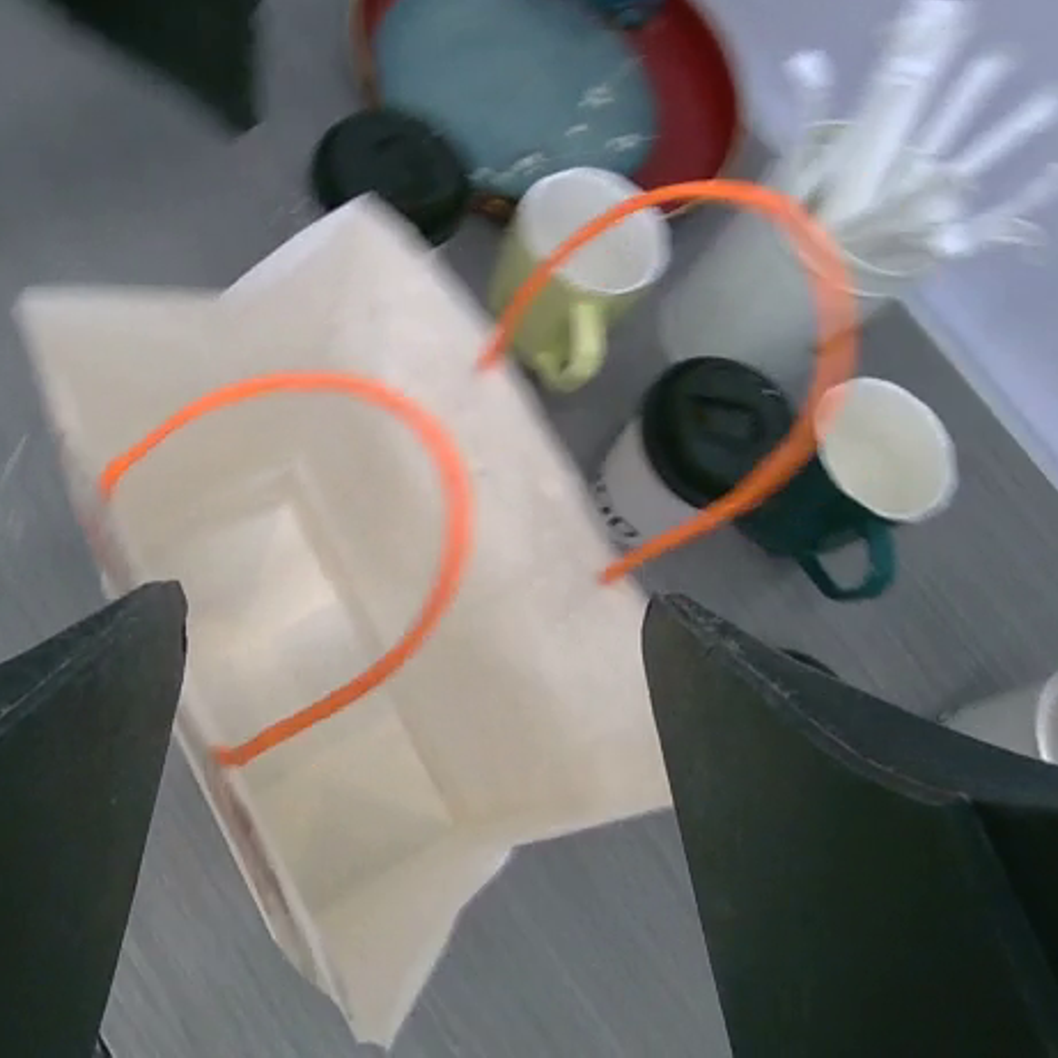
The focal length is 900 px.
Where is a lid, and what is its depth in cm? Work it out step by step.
Position in the image: (384, 152)
Endpoints: (317, 145), (469, 195)
Size in pixels = sqrt((469 - 317)^2 + (195 - 145)^2) = 160 px
Real size ≈ 8.3 cm
Distance from the camera = focal length * real size / size in pixels = 900 * 8.3 / 160 = 46.7 cm
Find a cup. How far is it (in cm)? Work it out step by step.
Position in the image: (877, 473)
Endpoints: (803, 568), (919, 403)
Size in pixels = sqrt((919 - 803)^2 + (568 - 403)^2) = 202 px
Real size ≈ 11.4 cm
Distance from the camera = focal length * real size / size in pixels = 900 * 11.4 / 202 = 50.8 cm
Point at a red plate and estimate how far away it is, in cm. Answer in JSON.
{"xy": [680, 47], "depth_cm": 69.9}
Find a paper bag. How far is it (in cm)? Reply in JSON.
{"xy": [292, 508], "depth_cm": 49.3}
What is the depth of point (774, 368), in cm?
57.1
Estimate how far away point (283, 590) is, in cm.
49.0
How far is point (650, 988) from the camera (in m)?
0.473
